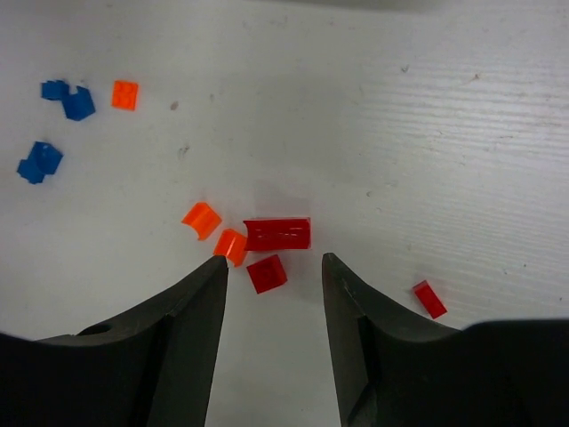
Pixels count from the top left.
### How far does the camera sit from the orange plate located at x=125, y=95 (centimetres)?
Depth: 21.4 centimetres.

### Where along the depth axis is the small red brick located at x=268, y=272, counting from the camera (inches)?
I'd estimate 7.3 inches.

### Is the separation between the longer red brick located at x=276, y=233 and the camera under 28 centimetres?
Yep

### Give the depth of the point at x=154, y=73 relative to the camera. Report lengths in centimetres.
It's 20.9 centimetres away.

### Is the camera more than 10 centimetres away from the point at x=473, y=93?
Yep

